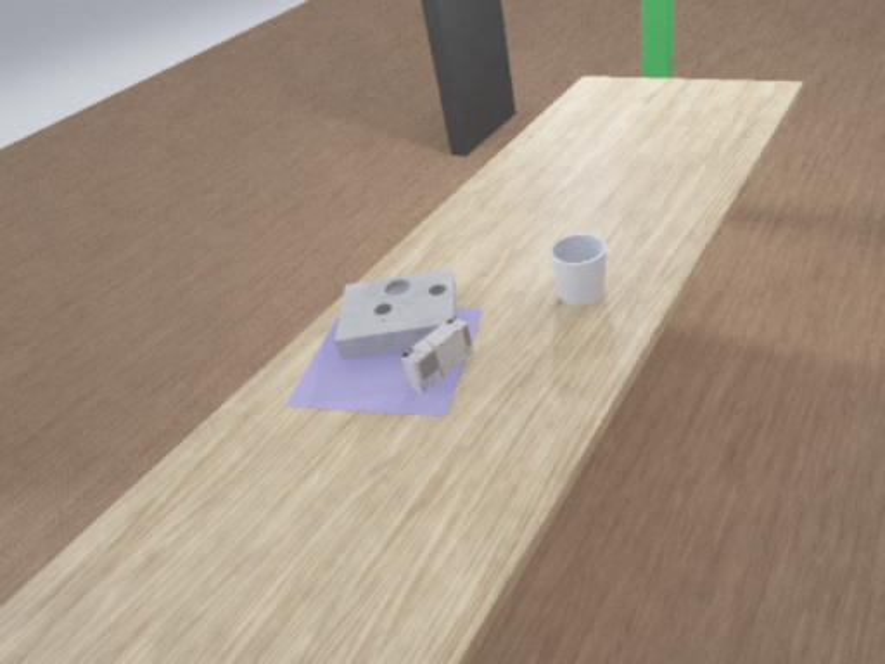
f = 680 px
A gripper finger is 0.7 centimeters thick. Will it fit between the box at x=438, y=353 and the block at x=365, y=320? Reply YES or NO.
YES
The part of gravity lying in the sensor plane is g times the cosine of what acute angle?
roughly 38 degrees
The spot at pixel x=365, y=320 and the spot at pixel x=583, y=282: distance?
roughly 36.4 centimeters
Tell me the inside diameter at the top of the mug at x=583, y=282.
roughly 8.3 centimeters
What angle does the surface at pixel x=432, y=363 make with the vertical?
roughly 1 degree
